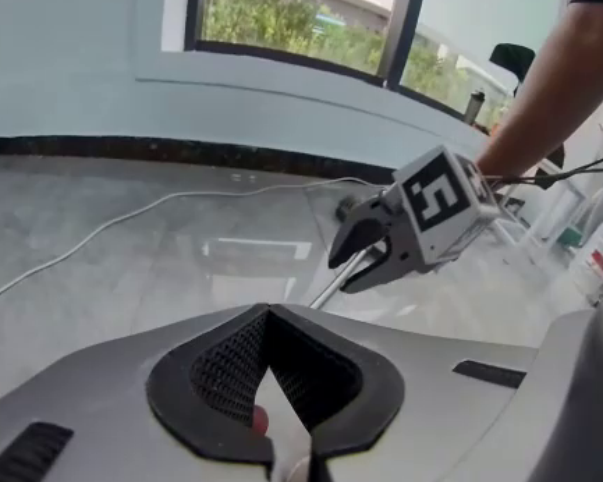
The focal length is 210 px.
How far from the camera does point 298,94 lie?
0.55 m

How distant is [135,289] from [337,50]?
45.31 inches

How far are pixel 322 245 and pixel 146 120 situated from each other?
2.197 ft

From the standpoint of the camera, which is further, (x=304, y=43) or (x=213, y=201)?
(x=304, y=43)

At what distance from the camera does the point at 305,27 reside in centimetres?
63.6

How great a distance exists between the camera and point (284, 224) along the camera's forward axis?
1.831ft

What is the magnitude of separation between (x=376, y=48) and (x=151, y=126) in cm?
106.0

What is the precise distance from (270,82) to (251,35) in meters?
0.42

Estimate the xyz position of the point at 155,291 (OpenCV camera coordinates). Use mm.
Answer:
(-259, 103, 331)

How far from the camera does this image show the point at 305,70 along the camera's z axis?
505 mm

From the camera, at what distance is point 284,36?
2.134ft

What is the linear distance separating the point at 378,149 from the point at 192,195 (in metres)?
0.69

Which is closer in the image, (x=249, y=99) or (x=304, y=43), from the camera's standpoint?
(x=249, y=99)

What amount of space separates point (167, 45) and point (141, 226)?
1.804ft

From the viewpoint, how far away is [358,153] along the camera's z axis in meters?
0.76

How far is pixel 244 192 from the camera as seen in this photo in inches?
23.90

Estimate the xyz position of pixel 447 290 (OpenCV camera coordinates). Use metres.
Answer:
(0.392, 0.142, 0.533)

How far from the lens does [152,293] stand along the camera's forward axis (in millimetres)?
326

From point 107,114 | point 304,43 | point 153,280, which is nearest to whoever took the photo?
point 153,280

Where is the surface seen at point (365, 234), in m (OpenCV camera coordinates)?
(0.082, -0.007, 0.272)

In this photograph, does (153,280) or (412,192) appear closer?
(412,192)

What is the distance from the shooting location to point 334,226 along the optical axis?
609mm

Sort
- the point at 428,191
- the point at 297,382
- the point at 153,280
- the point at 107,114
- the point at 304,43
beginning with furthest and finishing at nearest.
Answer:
1. the point at 304,43
2. the point at 107,114
3. the point at 153,280
4. the point at 428,191
5. the point at 297,382
